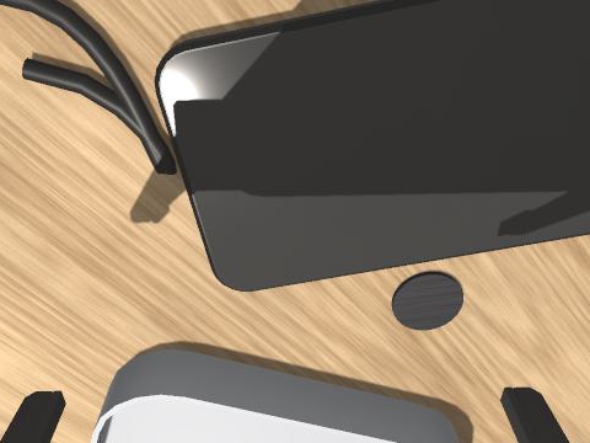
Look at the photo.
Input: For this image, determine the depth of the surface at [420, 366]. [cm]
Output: approximately 19.1 cm
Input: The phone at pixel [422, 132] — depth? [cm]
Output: approximately 13.8 cm
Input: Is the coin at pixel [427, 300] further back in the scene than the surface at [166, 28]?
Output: yep
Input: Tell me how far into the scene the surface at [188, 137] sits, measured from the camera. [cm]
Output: approximately 13.5 cm
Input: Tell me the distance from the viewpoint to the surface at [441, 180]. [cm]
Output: approximately 14.5 cm
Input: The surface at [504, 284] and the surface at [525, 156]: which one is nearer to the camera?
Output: the surface at [525, 156]
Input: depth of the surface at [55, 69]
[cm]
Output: approximately 12.9 cm
